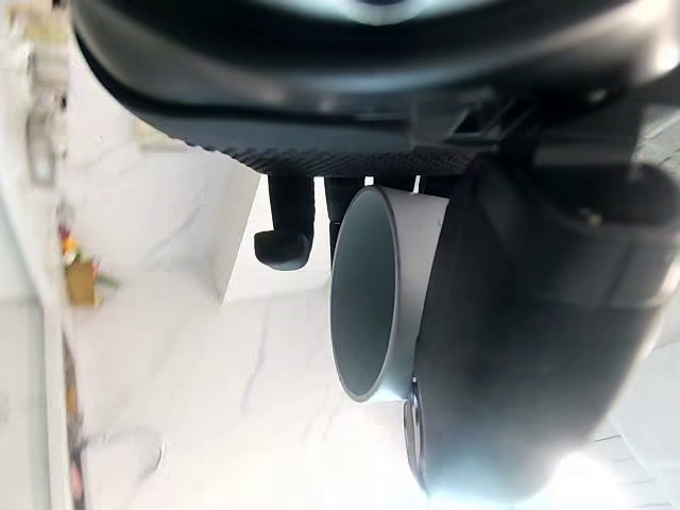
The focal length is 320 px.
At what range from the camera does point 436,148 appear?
0.058 metres

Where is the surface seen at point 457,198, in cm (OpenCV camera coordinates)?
(1.7, -1.2, 5.3)

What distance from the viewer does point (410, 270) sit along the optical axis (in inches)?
3.37

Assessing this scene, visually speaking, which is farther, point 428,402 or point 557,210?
point 428,402

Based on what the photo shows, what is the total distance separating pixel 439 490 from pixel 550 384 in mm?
40

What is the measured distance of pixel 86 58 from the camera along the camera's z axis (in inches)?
1.92

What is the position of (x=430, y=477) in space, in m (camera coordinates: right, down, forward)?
(0.017, 0.046, 0.071)

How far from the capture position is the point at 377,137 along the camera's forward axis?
5.4cm

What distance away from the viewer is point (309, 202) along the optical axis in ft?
0.427

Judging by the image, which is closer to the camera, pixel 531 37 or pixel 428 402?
pixel 531 37

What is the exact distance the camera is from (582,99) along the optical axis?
4.3cm

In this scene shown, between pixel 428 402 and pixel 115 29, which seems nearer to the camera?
pixel 115 29

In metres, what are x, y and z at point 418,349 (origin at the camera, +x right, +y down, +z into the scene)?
(0.014, 0.018, 0.071)

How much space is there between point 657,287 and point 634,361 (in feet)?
0.042

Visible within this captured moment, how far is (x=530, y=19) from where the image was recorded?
0.120ft

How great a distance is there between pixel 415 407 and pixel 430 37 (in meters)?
0.073

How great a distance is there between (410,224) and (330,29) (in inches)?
2.36

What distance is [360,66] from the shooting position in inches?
1.66

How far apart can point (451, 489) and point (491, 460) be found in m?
0.015

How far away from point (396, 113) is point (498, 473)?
7.0 centimetres

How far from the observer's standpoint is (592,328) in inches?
1.77
